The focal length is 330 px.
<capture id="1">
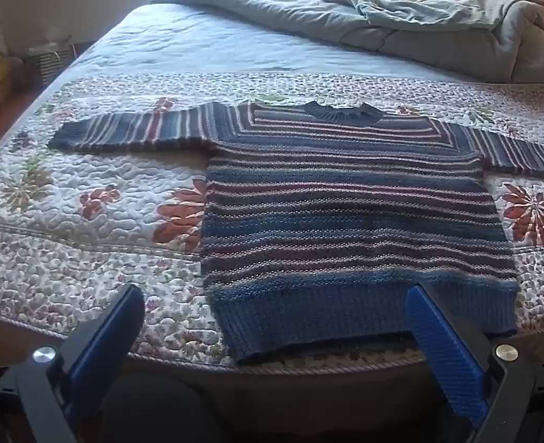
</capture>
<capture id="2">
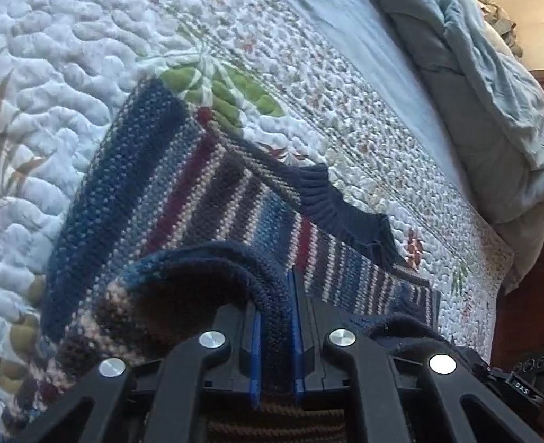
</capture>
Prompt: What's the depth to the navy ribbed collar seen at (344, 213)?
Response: 0.318 metres

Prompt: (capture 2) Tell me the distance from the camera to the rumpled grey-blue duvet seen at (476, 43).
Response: 0.576 metres

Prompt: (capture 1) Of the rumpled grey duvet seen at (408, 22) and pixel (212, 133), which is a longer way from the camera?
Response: The rumpled grey duvet seen at (408, 22)

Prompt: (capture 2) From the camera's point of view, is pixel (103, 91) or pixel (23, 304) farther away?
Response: Pixel (103, 91)

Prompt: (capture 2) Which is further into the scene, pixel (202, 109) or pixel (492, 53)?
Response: Pixel (492, 53)

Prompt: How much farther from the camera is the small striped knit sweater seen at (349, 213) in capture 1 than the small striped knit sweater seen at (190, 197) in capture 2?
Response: 0.283 metres

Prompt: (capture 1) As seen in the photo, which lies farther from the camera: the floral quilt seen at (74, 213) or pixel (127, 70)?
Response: Pixel (127, 70)

